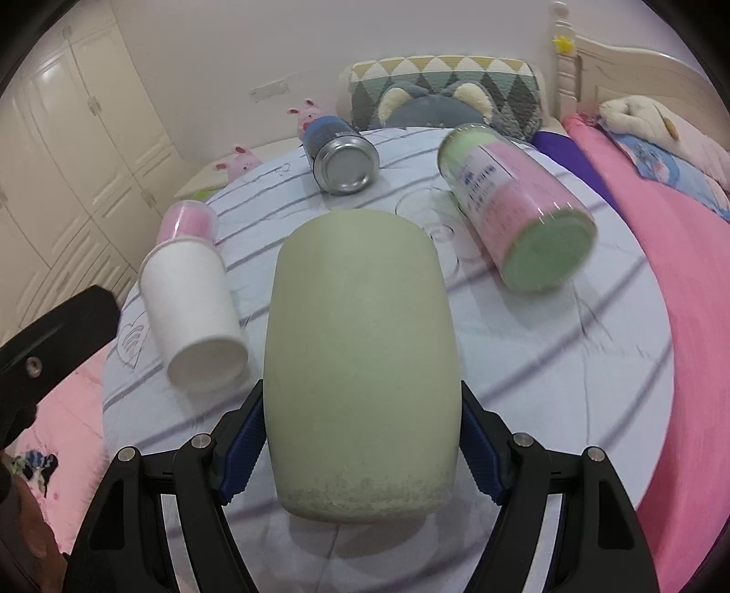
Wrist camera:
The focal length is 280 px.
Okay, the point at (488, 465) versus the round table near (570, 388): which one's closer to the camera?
It's the point at (488, 465).
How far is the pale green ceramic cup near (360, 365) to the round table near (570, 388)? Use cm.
Estimated: 11.7 centimetres.
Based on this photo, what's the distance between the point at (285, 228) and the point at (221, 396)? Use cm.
I'd say 16.1 centimetres.
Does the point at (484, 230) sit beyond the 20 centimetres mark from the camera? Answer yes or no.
no
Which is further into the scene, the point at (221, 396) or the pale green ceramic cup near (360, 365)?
The point at (221, 396) is the farther one.
